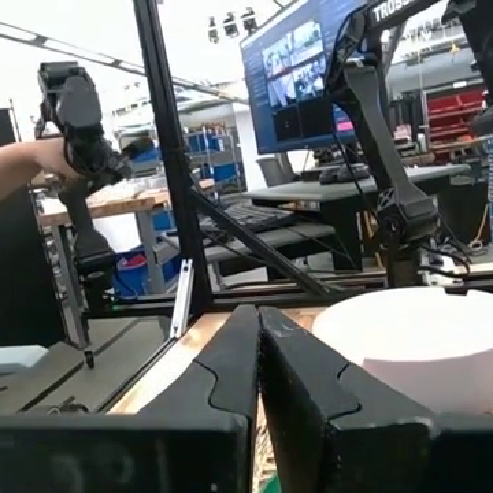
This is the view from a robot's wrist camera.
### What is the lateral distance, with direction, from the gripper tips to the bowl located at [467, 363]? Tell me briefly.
For the bowl located at [467, 363]: 18.2 centimetres right.

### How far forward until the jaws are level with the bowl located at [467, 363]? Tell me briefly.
19.2 centimetres or so.

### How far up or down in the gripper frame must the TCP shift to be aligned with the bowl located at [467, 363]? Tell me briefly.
14.6 centimetres down.

